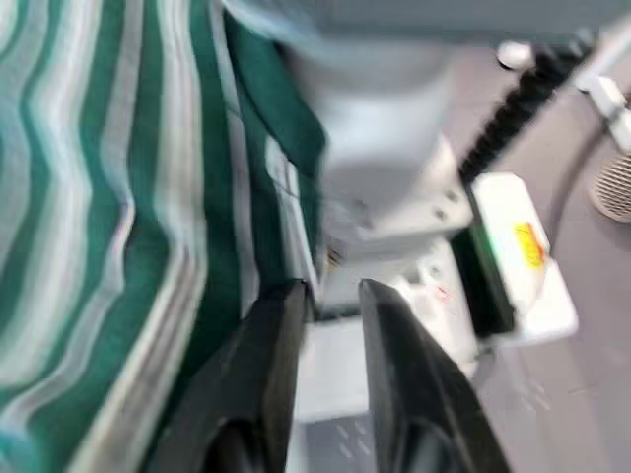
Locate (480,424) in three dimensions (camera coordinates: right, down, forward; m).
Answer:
(0.027, 0.029, 0.052)

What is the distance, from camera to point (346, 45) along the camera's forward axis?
0.080 metres

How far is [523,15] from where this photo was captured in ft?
0.215

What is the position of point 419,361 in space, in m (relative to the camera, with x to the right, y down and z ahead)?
(0.020, 0.021, 0.061)

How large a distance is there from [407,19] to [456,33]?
0.016 m

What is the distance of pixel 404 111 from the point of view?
0.106m

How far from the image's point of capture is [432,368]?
60 millimetres

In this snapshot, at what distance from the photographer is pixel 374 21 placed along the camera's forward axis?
0.061 m

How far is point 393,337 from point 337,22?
68 millimetres

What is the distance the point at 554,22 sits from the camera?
0.218 feet

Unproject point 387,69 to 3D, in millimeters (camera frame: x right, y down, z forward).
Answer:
(20, -56, 89)

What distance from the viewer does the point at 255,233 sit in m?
0.102

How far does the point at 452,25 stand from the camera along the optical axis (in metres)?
0.063

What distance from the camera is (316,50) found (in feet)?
0.281
